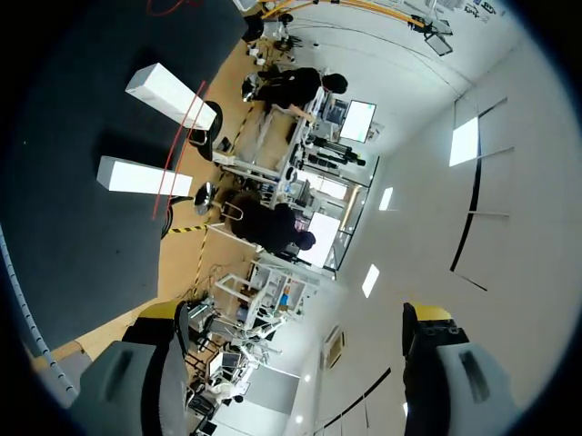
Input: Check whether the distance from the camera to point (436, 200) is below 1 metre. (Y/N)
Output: N
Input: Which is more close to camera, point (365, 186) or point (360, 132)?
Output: Point (360, 132)
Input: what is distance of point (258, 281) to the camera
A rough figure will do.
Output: 4.8 metres
